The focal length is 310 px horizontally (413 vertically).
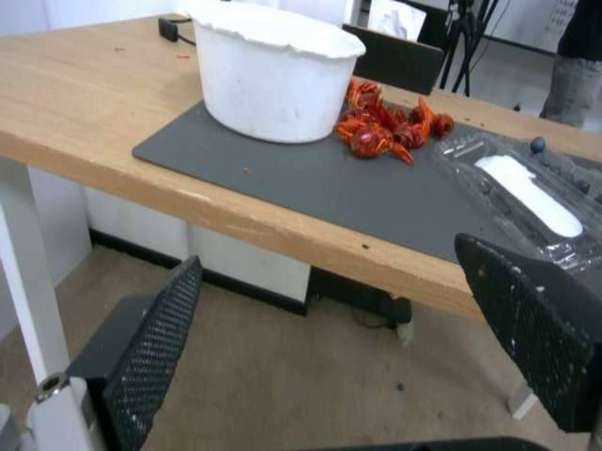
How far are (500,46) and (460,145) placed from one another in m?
2.559

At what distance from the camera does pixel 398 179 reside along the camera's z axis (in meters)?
0.361

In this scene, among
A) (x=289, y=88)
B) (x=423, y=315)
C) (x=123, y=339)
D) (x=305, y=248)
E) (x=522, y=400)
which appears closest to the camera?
(x=123, y=339)

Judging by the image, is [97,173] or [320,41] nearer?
[97,173]

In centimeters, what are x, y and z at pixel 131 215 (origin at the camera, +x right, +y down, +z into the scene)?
(-68.8, -4.3, 122.4)

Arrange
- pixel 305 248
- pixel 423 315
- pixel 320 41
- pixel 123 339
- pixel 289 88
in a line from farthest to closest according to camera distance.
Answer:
pixel 423 315
pixel 320 41
pixel 289 88
pixel 305 248
pixel 123 339

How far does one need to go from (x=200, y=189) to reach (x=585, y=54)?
7.198 ft

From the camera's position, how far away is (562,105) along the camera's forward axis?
68.81 inches

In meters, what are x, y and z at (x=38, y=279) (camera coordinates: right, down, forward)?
(-0.458, 0.066, 0.524)

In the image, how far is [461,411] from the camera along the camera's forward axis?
1.097 meters

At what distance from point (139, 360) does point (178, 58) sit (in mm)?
550

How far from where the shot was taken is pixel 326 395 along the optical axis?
1049 millimetres

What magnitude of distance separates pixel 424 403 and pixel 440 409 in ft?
0.183

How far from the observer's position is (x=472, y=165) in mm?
401

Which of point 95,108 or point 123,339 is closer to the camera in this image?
point 123,339

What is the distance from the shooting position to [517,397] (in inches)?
44.00

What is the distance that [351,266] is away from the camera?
0.839 feet

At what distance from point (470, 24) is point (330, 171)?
1.907 meters

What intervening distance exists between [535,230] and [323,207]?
0.226 meters

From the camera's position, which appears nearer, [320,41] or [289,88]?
[289,88]

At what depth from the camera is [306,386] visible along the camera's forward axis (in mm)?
1057

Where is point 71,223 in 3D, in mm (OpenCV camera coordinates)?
(-893, -16, 1168)

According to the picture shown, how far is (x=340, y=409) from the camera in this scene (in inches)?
40.33
